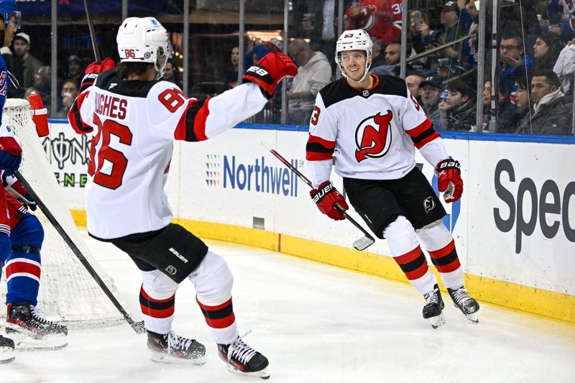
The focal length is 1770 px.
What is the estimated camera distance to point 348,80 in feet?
24.8

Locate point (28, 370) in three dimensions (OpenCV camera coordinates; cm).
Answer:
(-90, 62, 612)

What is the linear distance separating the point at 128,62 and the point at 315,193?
6.98 feet

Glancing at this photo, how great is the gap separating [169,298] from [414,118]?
1.76 metres

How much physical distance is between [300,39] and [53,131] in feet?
10.3

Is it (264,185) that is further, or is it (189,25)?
(189,25)

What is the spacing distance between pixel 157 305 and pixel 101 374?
0.31 metres

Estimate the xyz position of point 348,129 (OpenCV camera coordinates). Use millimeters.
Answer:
(258, -263, 7512)

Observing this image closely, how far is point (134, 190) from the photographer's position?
5539 millimetres

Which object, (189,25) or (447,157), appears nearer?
(447,157)

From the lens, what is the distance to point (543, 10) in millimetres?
8359

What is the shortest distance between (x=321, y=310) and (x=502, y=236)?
909 millimetres

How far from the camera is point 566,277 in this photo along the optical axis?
7574mm

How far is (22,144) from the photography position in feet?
24.8

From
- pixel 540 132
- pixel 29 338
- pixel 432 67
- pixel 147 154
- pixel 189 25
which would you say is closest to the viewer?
pixel 147 154

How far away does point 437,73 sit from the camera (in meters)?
9.86

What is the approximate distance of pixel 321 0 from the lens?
11789 millimetres

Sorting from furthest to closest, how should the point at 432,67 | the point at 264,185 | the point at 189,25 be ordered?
1. the point at 189,25
2. the point at 264,185
3. the point at 432,67

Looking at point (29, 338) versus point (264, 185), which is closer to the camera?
point (29, 338)

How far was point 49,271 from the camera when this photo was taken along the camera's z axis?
7.62 m

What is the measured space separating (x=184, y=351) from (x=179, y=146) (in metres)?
6.95

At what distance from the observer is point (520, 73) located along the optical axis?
28.4 feet

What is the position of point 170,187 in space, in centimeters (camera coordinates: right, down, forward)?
(-88, -3, 1336)
